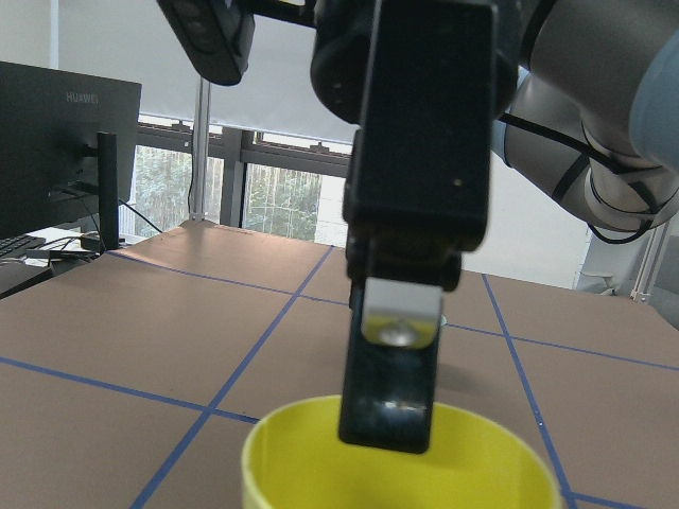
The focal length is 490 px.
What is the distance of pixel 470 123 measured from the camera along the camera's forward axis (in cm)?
11.6

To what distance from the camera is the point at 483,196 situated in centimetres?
11.4

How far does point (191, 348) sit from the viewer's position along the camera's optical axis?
2.275ft

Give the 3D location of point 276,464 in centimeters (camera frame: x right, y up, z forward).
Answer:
(-2.3, -7.6, 18.0)

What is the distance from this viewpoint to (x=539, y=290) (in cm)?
121.6

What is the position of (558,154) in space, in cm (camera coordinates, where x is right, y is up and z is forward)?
(20.2, 9.5, 45.5)

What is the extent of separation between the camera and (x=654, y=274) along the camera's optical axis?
1289 millimetres

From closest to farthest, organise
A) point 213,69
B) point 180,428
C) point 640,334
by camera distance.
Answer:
point 213,69
point 180,428
point 640,334

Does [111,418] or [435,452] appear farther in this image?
[111,418]

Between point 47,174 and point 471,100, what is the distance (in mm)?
1062

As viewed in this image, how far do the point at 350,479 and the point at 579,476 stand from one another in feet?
1.545

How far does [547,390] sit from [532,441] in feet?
0.501

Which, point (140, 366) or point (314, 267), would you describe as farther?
point (314, 267)

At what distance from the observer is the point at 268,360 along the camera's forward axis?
0.693 meters

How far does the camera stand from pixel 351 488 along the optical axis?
197 millimetres

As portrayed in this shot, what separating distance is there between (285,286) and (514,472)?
0.818 m

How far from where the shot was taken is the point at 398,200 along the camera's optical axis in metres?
0.112

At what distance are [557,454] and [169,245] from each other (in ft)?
2.874

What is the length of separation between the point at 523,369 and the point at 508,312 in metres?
0.263

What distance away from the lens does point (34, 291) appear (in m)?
0.789

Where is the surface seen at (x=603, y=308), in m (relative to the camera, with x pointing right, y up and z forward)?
(0.618, -0.121, 1.154)

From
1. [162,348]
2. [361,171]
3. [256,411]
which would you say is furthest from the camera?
[162,348]
